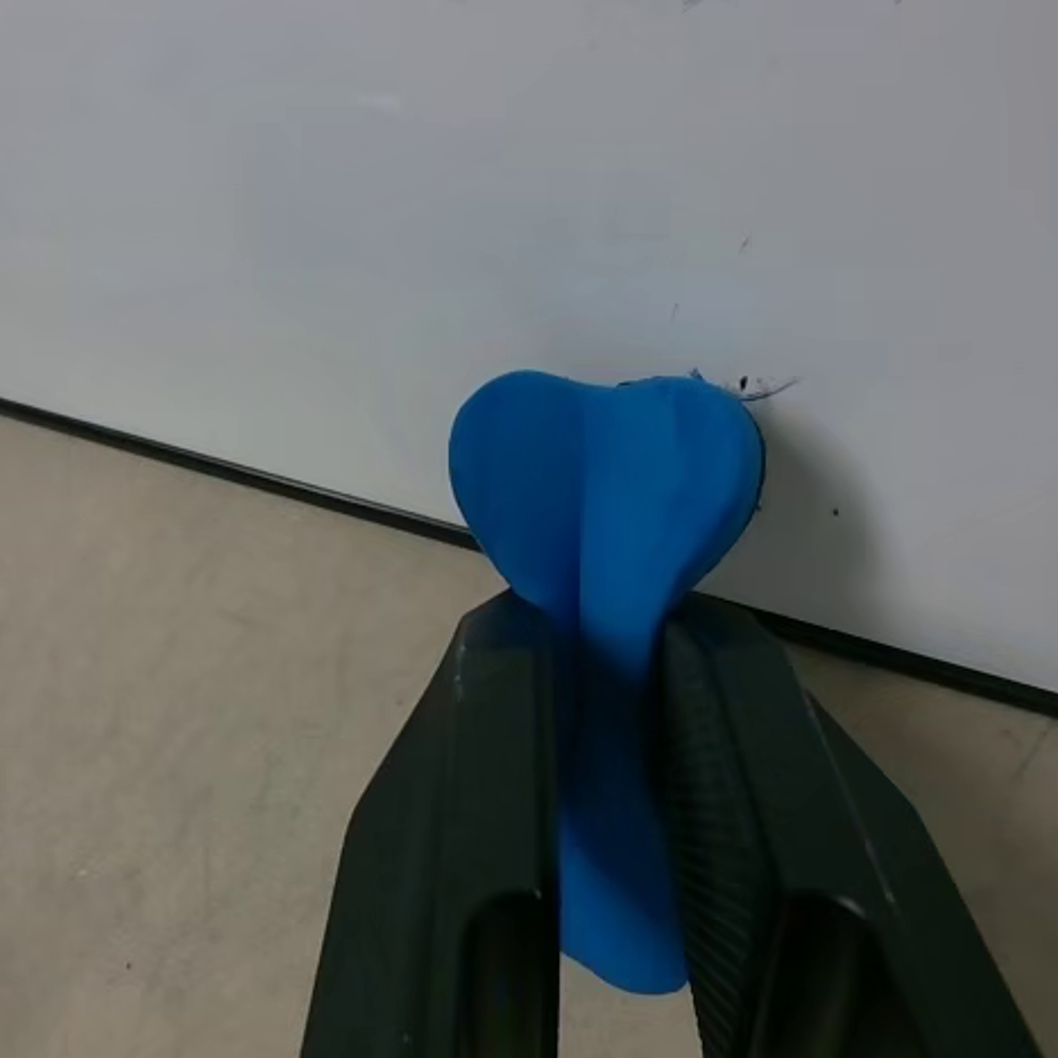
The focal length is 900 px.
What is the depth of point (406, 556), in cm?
14.3
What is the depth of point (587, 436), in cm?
9.1
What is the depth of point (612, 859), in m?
0.09
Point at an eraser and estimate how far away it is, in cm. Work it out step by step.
Pixel: (608, 510)
Opposite edges: (592, 971), (609, 382)
Size in pixels = √((609 - 592)² + (971 - 382)²) = 589 px
True size ≈ 6.3 cm
Depth = focal length × true size / size in pixels = 900 × 6.3 / 589 = 9.6 cm
